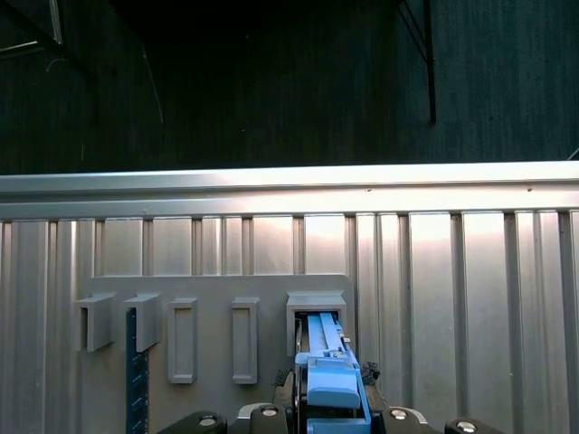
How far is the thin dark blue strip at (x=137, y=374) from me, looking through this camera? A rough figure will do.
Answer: 10 inches.
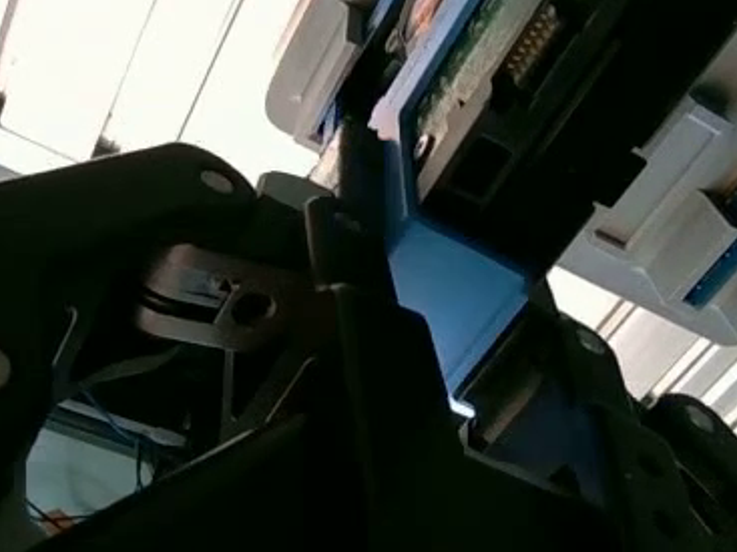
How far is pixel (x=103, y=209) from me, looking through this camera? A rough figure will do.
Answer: 4 inches.
